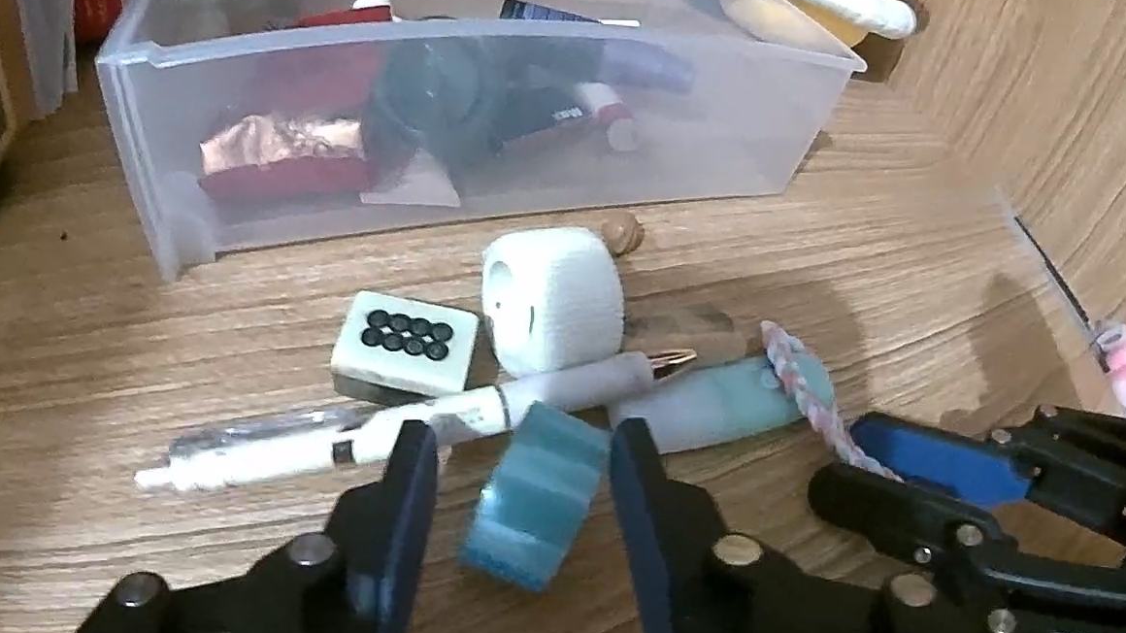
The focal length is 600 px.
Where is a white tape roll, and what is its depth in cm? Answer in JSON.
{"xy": [550, 283], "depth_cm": 14.2}
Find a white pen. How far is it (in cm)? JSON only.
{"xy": [215, 458], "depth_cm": 12.2}
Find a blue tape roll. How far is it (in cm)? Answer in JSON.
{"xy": [534, 502], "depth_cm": 10.5}
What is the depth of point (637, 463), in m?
0.10
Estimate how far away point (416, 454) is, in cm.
10.1
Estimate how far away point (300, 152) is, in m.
0.15
